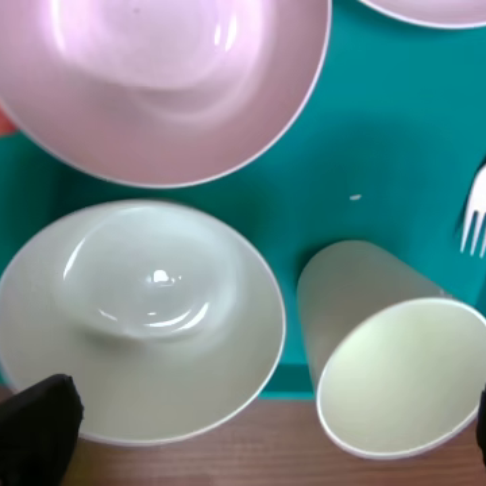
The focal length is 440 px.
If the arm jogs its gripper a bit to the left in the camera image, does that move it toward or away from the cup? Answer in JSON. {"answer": "away from"}
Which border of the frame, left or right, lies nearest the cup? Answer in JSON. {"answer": "right"}
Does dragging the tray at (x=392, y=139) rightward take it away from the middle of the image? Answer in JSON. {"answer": "yes"}
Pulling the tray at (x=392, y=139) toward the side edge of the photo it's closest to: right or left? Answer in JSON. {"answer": "right"}
